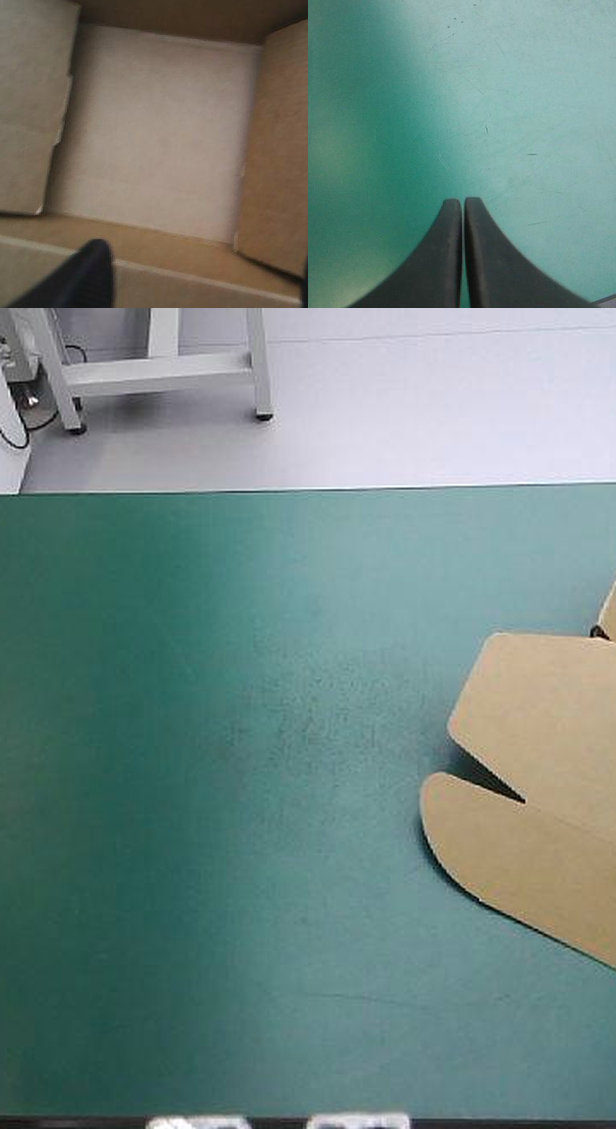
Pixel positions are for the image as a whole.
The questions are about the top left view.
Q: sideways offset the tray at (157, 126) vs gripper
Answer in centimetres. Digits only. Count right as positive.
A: -4.3
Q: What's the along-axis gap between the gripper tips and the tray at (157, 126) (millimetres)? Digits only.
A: 237
